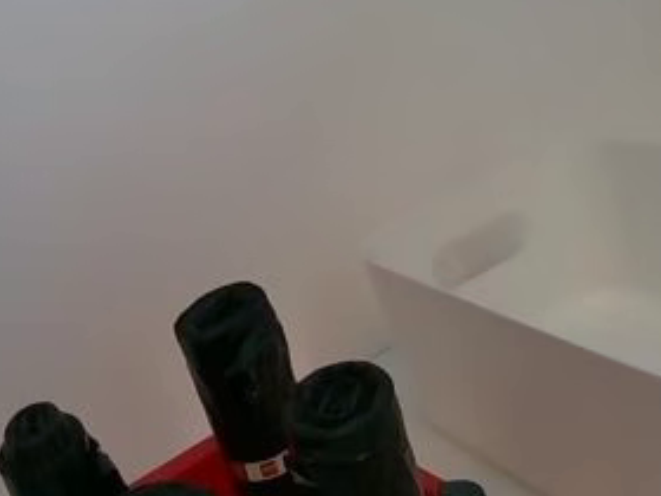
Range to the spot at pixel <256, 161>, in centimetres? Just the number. 58.0
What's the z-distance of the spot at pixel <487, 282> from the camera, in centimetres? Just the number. 61.7
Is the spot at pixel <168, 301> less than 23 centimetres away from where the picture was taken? no
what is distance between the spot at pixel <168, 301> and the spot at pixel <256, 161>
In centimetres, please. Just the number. 10.2
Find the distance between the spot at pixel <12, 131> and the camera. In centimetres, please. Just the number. 48.3
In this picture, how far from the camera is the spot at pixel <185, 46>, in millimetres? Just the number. 536
